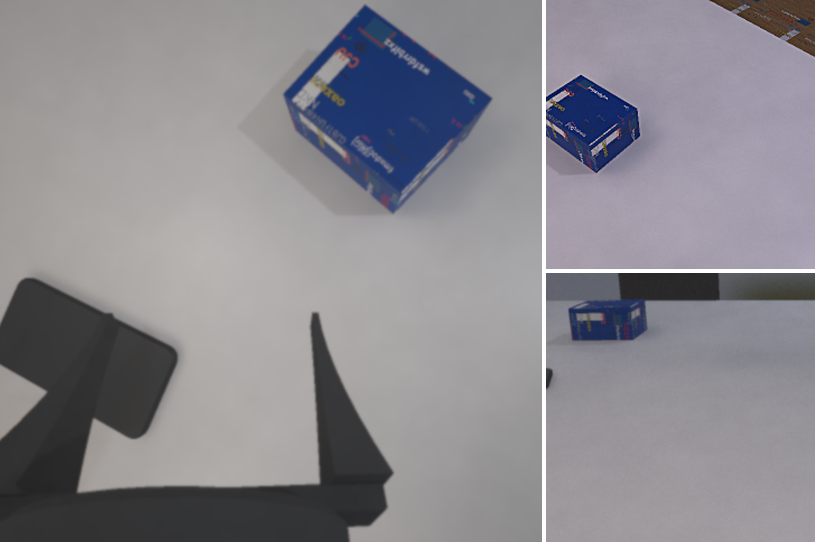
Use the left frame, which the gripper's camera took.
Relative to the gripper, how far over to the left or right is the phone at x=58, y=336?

left 161 mm

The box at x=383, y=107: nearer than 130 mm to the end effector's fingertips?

no

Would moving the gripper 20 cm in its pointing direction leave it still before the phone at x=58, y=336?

no

